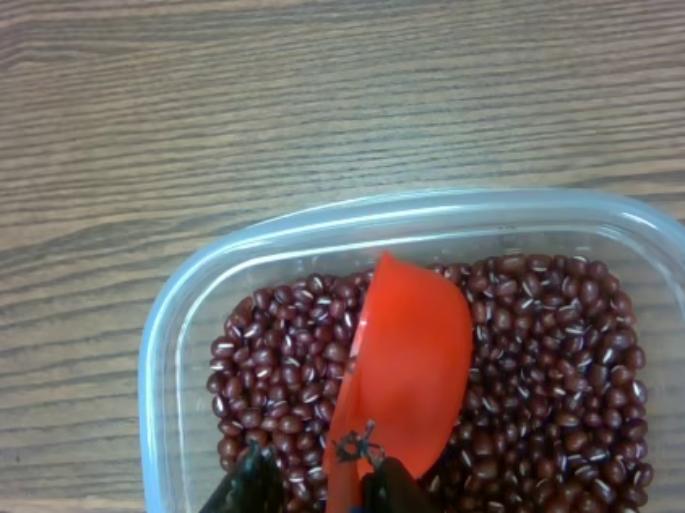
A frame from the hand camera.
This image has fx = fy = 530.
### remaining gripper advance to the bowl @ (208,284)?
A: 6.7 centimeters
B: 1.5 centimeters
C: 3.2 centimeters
A

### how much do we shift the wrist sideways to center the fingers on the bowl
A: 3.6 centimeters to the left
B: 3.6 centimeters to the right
A

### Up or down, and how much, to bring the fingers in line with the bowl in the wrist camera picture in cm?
0.9 centimeters up.

